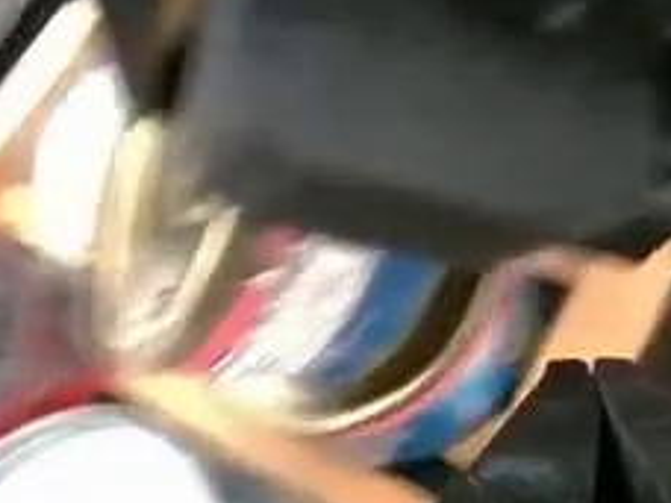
<question>Which one is closer to the lens, pixel (219, 113) or pixel (283, 263), in this image? Return JSON.</question>
<answer>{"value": "pixel (219, 113)"}</answer>
<question>Not the pixel distance, the real one: how far is pixel (389, 298) from pixel (563, 110) (inches)? Roughly is fine. Return JSON.</question>
<answer>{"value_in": 4}</answer>
<question>Distance of pixel (278, 75) from the lens (inches)? Roughly is fine. Return JSON.</question>
<answer>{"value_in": 4}</answer>
<question>what is distance of pixel (513, 122) to the camera
I need it in inches. Roughly is fine. Return JSON.</question>
<answer>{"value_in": 4}</answer>
<question>If I'm looking through this camera, how far away is pixel (563, 110) (inches)? Roughly is fine. Return JSON.</question>
<answer>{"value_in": 4}</answer>
<question>Let me know the depth of pixel (313, 22). I need it in inches. Roughly is fine. Return JSON.</question>
<answer>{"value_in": 4}</answer>
